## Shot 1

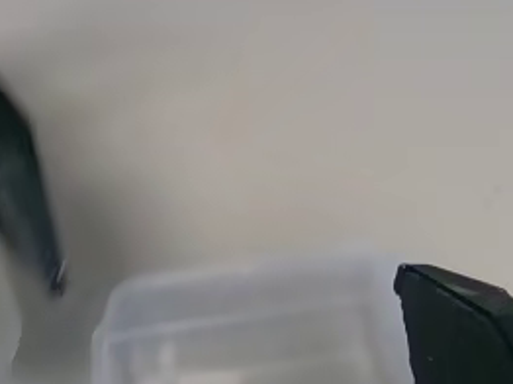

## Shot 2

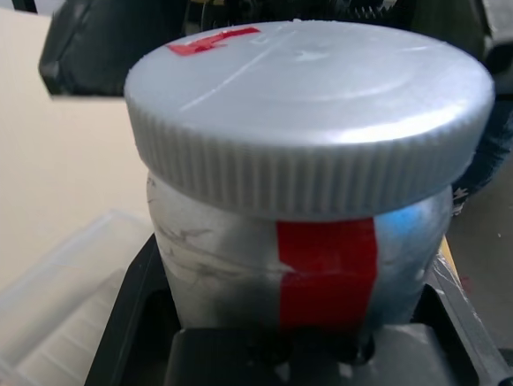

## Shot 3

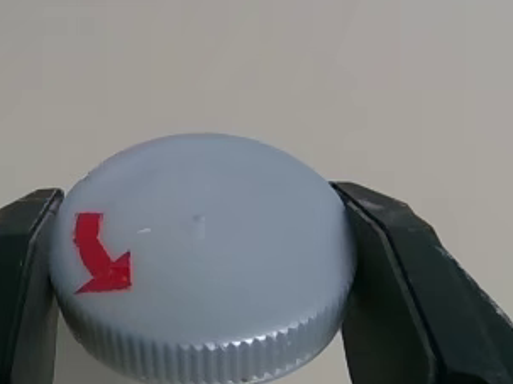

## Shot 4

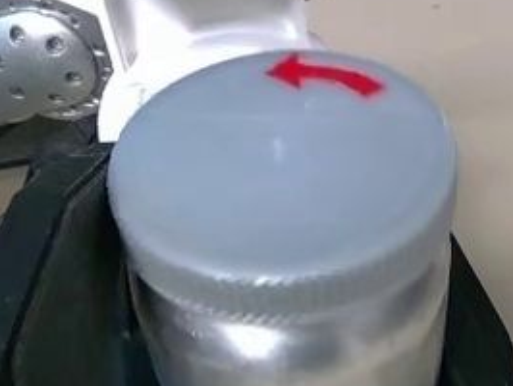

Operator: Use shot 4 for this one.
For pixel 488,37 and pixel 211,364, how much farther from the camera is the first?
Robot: Something like 0.355 m.
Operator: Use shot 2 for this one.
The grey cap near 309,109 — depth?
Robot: Depth: 0.053 m.
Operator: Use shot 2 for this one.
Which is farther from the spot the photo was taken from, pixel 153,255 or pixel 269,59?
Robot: Pixel 153,255 is the more distant one.
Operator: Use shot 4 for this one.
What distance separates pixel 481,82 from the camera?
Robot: About 0.433 m.
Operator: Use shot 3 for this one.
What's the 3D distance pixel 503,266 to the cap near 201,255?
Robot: Close to 0.160 m.
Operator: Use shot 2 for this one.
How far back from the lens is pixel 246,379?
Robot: The camera is 0.053 m from pixel 246,379.
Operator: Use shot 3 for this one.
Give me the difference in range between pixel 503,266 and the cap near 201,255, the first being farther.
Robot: By about 0.132 m.
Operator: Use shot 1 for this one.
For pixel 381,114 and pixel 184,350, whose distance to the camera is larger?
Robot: Pixel 381,114 is the farther one.
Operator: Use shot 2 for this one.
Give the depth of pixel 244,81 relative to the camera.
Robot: The depth is 0.061 m.
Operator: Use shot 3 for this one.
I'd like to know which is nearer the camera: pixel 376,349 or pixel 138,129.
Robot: That's pixel 376,349.
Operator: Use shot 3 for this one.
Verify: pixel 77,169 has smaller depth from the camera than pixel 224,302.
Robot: no
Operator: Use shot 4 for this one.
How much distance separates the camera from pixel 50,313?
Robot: Somewhere near 0.091 m.
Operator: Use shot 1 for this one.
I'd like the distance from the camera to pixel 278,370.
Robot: Looks like 0.275 m.
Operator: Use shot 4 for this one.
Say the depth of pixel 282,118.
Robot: It's 0.116 m away.
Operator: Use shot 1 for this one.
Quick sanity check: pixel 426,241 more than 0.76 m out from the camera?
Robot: no
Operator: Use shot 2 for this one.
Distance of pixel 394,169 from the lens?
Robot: Somewhere near 0.051 m.
